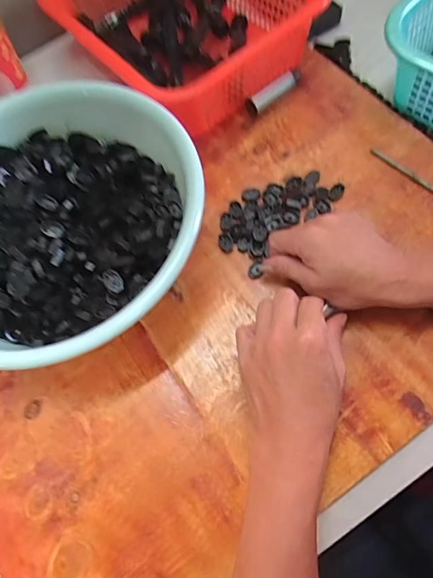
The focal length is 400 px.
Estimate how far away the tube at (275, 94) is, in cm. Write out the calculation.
Edge pixels: (248, 110), (299, 73)
Physical size ≈ 7.9 cm
Apparent size = sqrt((299 - 248)^2 + (110 - 73)^2) = 63 px
Distance = focal length * physical size / apparent size = 400 * 7.9 / 63 = 50.2 cm
